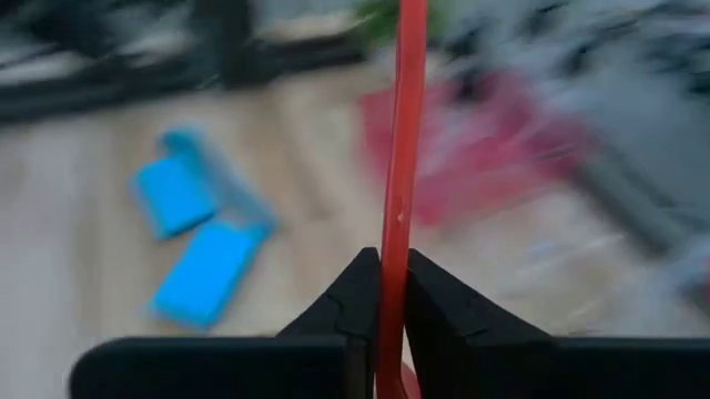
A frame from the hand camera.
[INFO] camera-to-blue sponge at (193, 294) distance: 13.4in
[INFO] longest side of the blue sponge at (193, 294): 4.1in
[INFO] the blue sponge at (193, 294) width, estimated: 2.4in
